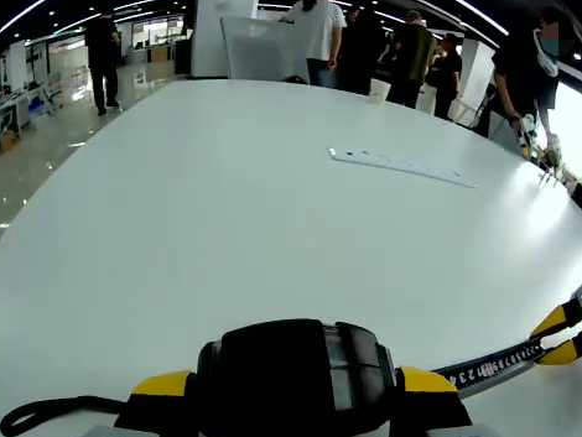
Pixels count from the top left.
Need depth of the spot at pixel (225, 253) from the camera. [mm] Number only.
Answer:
217
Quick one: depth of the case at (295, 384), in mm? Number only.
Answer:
65
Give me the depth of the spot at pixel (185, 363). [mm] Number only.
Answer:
139
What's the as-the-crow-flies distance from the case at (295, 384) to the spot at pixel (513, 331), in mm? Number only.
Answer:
262
